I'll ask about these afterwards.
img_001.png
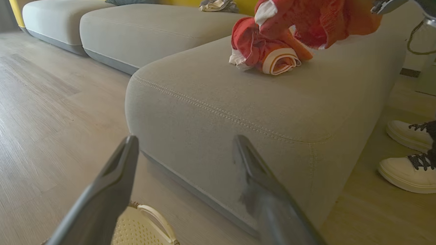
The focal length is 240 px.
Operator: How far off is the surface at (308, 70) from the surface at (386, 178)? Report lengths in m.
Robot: 0.488 m
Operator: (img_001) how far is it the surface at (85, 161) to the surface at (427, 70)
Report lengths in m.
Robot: 1.722 m
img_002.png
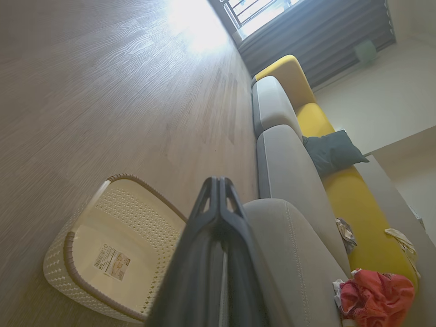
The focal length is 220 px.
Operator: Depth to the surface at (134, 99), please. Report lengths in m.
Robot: 0.822 m
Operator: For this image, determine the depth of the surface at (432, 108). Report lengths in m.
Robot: 2.030 m
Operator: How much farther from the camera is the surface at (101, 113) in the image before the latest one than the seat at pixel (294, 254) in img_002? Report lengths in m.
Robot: 0.489 m
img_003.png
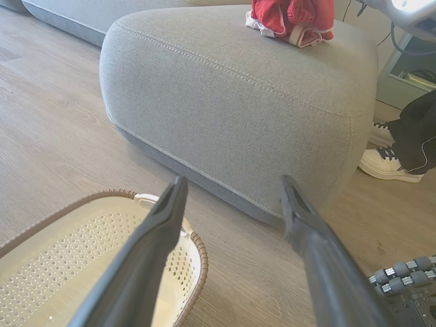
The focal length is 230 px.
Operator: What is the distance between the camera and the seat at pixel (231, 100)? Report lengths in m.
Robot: 0.384 m
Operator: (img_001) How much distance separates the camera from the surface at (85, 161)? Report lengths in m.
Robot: 0.807 m
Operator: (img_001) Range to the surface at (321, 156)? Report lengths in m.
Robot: 0.426 m
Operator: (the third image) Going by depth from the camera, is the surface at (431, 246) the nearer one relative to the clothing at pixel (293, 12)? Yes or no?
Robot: No
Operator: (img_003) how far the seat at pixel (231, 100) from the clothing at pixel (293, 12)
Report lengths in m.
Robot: 0.187 m
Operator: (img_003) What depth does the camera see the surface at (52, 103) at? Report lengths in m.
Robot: 0.789 m
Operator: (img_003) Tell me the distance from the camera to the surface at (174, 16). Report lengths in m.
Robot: 0.469 m
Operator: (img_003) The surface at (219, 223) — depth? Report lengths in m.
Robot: 0.559 m
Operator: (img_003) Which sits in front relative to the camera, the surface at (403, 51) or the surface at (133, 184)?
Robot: The surface at (133, 184)
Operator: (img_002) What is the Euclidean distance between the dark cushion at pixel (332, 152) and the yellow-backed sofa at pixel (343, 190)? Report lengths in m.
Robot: 0.356 m
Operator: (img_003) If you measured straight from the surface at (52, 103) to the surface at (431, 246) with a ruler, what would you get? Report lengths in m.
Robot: 1.247 m
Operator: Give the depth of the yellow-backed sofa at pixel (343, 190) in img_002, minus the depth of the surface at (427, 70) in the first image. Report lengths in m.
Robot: 0.313 m
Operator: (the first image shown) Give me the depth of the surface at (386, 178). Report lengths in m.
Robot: 0.796 m
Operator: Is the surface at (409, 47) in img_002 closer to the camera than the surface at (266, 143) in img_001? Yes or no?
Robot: No
